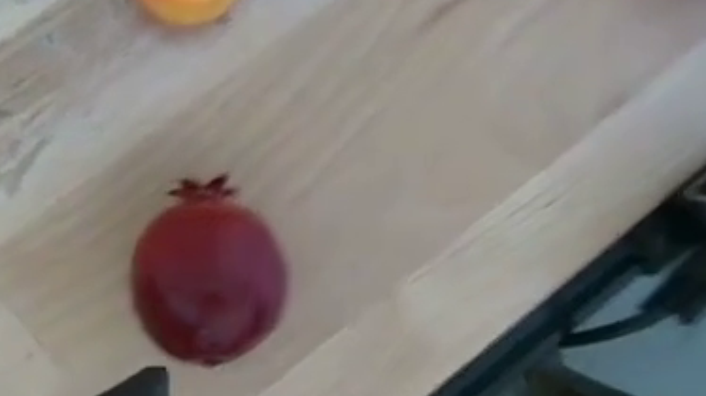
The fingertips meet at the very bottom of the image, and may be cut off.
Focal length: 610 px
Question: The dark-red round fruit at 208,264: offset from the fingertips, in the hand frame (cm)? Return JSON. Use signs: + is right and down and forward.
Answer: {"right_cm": -3.3, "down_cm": -0.2, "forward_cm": 6.1}

